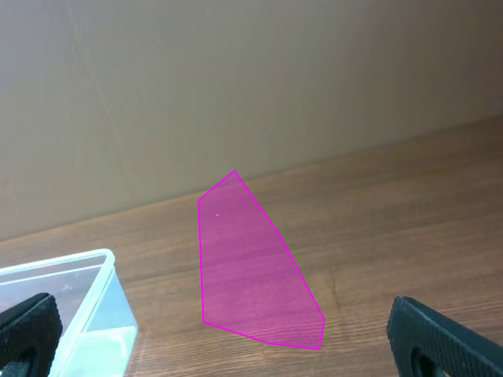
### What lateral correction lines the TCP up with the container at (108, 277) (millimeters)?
left: 83

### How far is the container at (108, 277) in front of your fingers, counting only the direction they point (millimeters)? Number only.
119

